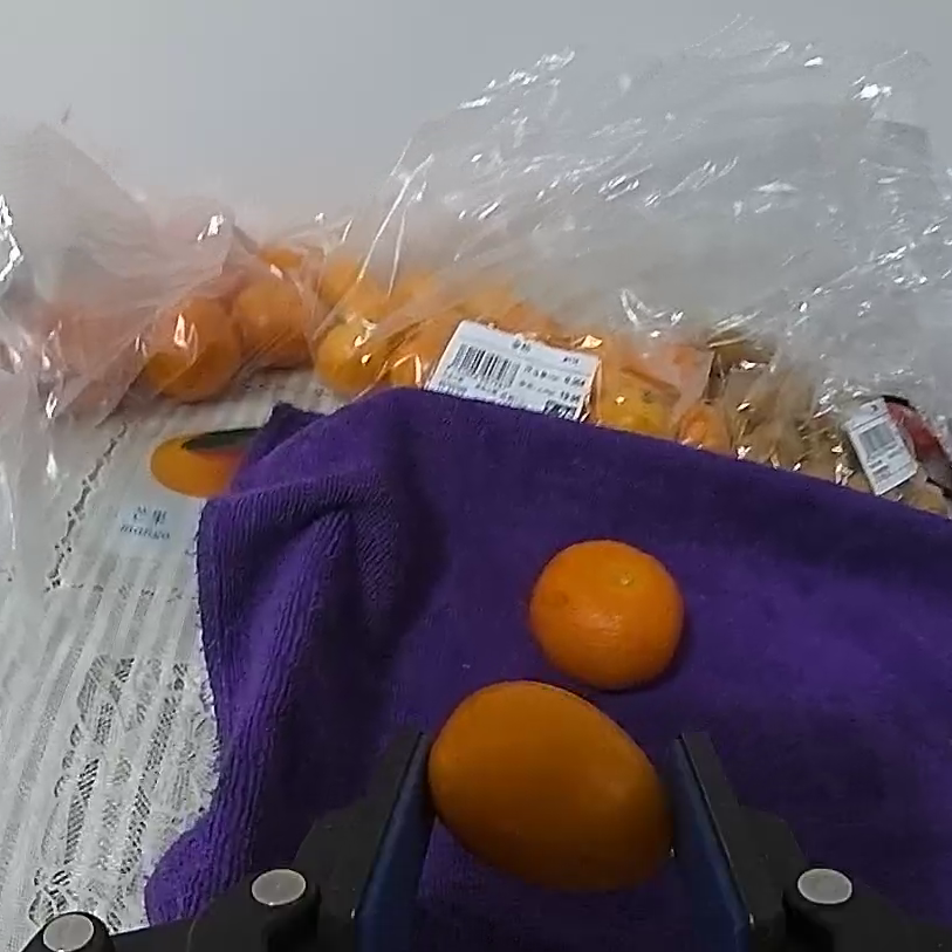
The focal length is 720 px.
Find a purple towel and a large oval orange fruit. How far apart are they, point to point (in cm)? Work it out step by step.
Purple towel: pixel (883, 671), depth ≈ 22.3 cm
Large oval orange fruit: pixel (538, 781), depth ≈ 10.3 cm
Offset across the image ≈ 11.4 cm
Depth offset = 22.3 − 10.3 = 12.0 cm
Total distance = √(offset across the image² + depth offset²) = √(11.4² + 12.0²) = 16.6 cm
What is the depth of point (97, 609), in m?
0.172
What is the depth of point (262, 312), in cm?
26.4
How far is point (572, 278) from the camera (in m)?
0.280
